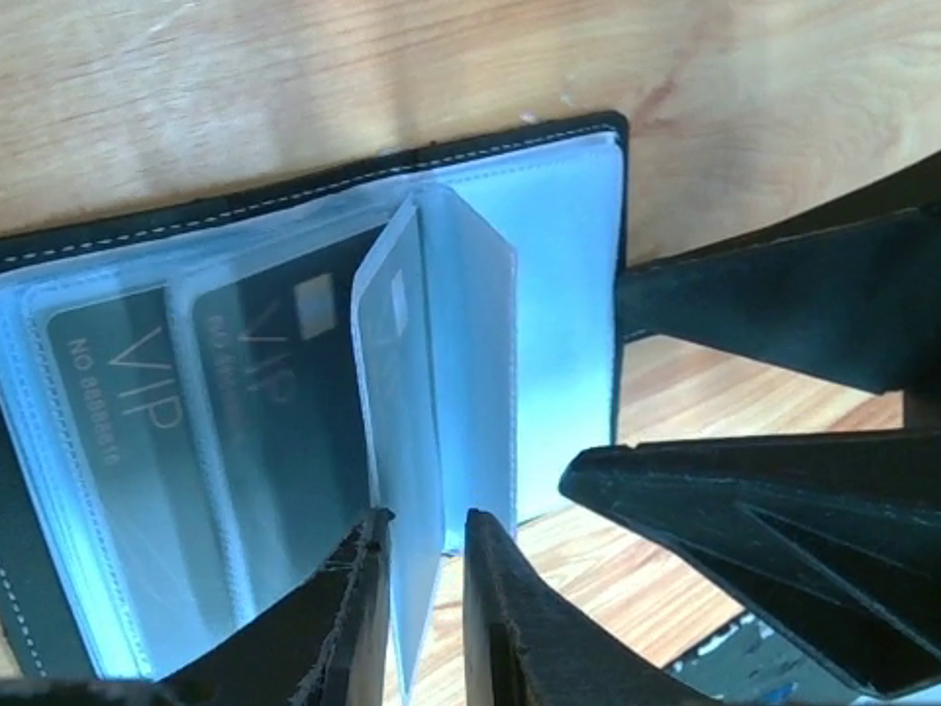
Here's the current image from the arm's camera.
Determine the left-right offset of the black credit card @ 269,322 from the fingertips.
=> left by 31 mm
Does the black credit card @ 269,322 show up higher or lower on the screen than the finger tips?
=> higher
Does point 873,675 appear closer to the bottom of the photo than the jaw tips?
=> yes
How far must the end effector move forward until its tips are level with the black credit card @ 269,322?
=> about 39 mm
